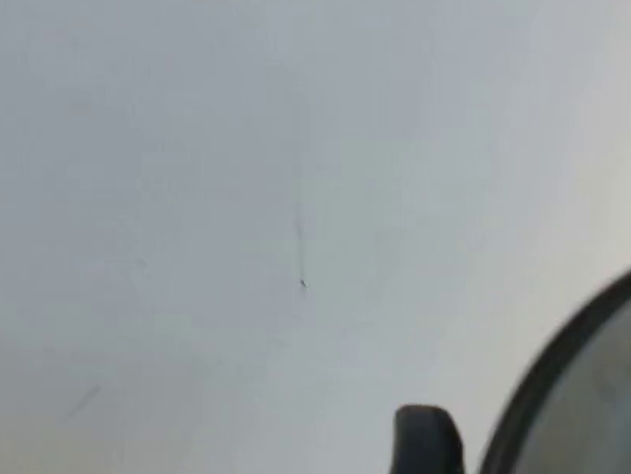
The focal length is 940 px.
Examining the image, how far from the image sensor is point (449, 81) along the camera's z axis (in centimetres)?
51.1

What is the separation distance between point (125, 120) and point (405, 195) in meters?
0.20

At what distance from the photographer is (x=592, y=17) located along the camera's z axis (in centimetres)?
54.9

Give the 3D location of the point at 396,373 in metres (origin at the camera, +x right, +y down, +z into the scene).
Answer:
(0.058, 0.098, 0.672)

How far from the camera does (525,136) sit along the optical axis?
584 mm

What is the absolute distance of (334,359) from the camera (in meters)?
0.62

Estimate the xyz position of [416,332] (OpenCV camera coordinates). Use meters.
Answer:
(0.070, 0.067, 0.653)

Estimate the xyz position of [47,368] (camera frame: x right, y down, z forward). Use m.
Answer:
(-0.134, 0.066, 0.473)

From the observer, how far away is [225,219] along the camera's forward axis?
47.9 cm

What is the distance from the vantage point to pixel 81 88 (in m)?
0.38

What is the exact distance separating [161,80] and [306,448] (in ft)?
1.16

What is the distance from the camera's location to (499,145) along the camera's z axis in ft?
1.88

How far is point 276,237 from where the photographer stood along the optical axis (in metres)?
0.51

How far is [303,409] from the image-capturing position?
63.5cm

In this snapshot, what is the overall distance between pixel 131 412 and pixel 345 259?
0.498 ft

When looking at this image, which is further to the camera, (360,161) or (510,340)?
(510,340)

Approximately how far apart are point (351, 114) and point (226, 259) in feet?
0.33

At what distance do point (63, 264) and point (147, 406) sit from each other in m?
0.14

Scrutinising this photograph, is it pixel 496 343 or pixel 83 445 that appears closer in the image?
pixel 83 445

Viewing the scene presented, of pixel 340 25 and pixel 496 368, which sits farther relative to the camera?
pixel 496 368

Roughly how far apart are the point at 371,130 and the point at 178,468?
25.3cm
